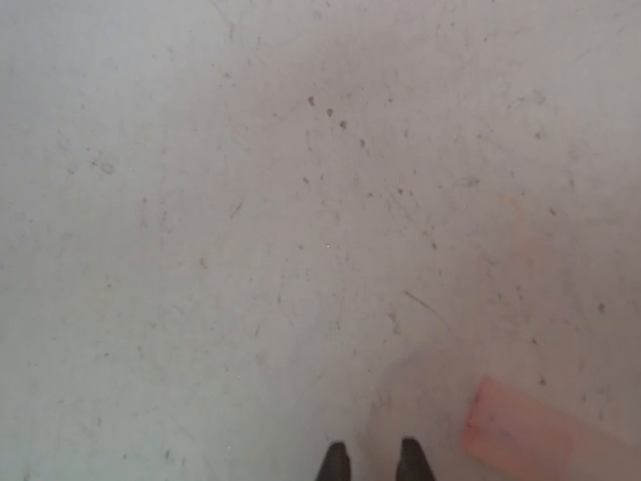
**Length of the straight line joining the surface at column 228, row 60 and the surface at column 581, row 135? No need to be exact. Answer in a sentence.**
It comes to 10cm.

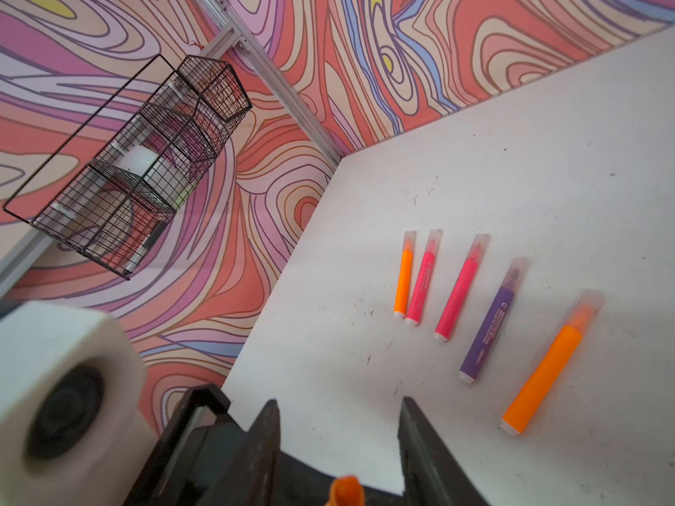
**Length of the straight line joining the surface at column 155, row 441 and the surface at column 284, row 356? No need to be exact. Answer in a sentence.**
It comes to 40cm.

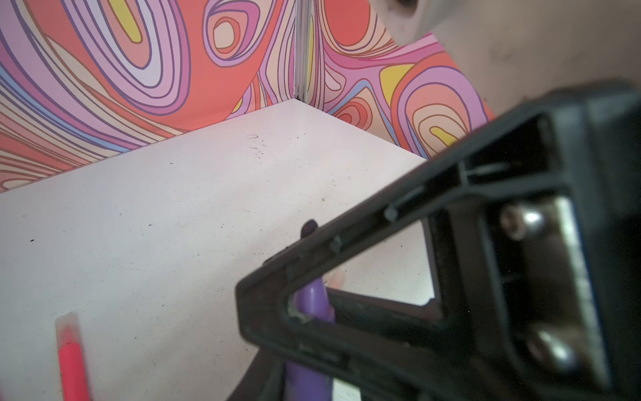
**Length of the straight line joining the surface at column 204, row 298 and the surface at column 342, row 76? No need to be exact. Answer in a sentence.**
It comes to 69cm.

